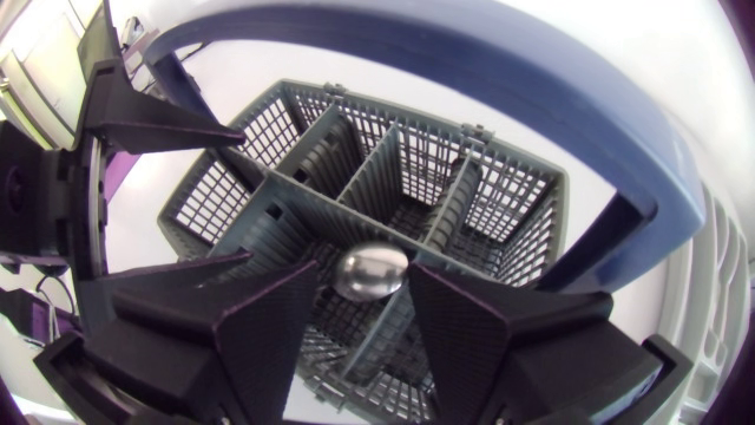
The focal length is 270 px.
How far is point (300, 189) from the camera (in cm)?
14.3
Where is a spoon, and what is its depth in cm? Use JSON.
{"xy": [368, 272], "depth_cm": 11.6}
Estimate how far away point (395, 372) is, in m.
0.174
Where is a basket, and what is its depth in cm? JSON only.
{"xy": [473, 188], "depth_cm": 15.0}
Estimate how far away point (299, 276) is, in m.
0.087
